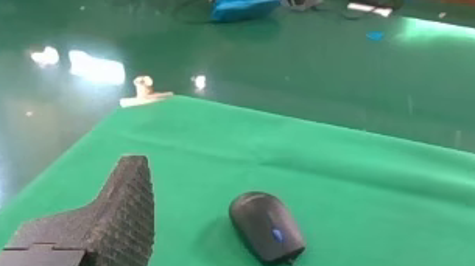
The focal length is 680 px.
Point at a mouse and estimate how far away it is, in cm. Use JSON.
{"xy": [267, 226], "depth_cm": 71.4}
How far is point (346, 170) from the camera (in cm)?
85.2
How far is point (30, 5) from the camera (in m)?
3.24
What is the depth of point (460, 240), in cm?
74.5
